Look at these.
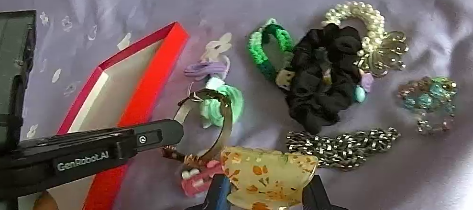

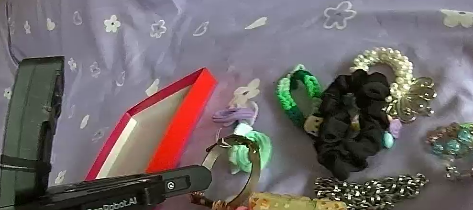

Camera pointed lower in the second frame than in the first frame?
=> No
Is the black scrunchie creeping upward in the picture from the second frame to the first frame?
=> Yes
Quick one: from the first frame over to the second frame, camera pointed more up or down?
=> Up
